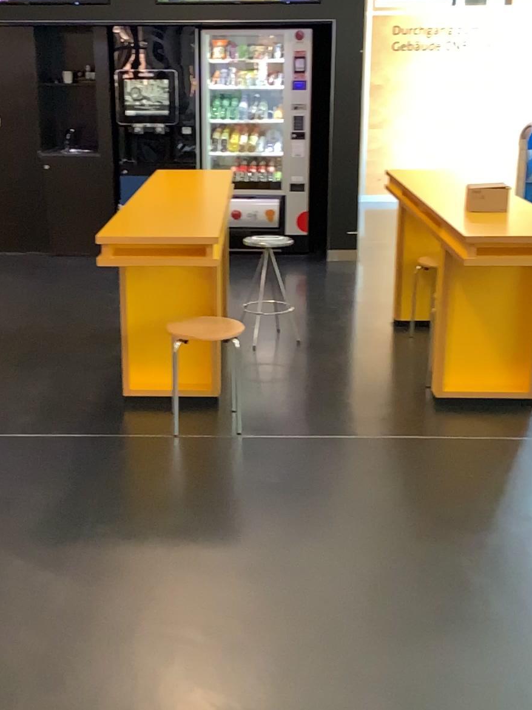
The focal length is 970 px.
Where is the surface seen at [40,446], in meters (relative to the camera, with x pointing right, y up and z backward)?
(-0.95, -0.39, -4.08)

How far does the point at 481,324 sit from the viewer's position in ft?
14.9

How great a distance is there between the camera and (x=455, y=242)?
158 inches

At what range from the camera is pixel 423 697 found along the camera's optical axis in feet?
8.35

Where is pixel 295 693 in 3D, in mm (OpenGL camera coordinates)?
(76, -873, -2551)

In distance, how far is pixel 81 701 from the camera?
2494 millimetres

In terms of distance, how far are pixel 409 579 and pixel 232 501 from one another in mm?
796

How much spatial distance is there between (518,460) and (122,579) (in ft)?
5.84

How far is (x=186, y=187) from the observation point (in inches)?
162

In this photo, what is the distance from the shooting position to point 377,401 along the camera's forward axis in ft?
15.3

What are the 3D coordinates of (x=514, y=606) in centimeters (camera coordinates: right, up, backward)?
(74, -75, -297)

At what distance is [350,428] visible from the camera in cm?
436

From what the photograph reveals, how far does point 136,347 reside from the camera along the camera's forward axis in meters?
4.59

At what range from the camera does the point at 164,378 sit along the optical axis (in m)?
4.63
